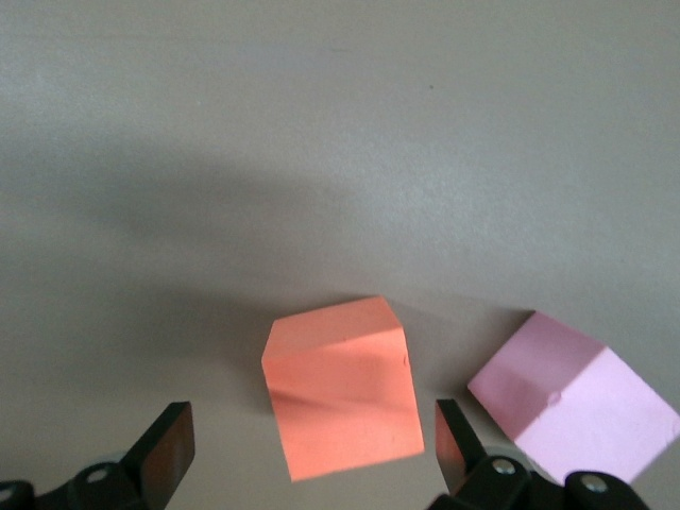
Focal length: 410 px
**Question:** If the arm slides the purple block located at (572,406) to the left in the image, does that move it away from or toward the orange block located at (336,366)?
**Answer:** toward

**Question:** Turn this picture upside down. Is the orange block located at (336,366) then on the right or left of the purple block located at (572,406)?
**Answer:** right

